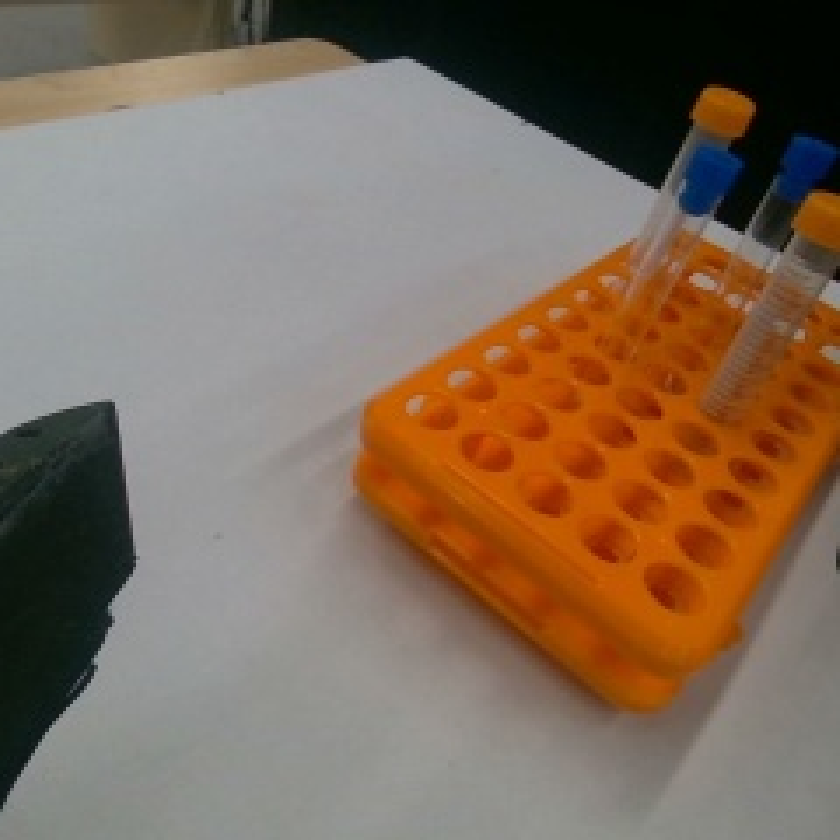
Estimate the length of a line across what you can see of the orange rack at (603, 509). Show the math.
Real size ≈ 12.6 cm
Opposite edges: (443, 354), (785, 538)
Apparent size = sqrt((785 - 443)^2 + (538 - 354)^2) = 388 px
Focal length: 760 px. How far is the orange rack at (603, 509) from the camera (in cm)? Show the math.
Depth = focal length * real size / apparent size = 760 * 12.6 / 388 = 24.7 cm
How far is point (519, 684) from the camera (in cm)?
23.5
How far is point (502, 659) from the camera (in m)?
0.240
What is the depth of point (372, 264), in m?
0.392
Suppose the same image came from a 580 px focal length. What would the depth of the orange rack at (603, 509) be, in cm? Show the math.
Depth = focal length * real size / apparent size = 580 * 12.6 / 388 = 18.8 cm
